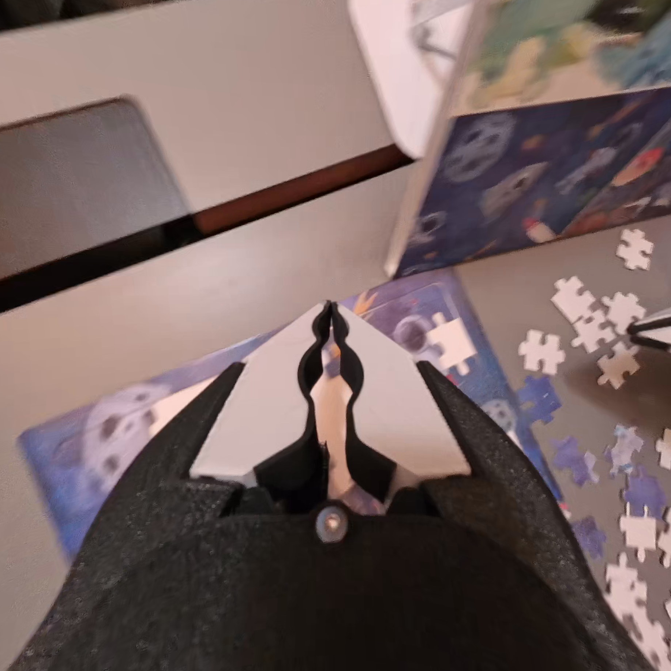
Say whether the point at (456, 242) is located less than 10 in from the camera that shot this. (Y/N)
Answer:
Y.
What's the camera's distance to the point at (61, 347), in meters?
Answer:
Estimated at 0.180 m.
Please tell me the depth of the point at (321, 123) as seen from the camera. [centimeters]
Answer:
Roughly 22.6 cm.
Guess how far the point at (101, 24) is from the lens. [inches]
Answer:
The depth is 8.2 in.
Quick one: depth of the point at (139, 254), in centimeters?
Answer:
About 19.8 cm.
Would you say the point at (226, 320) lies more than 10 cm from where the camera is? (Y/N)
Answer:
Y.
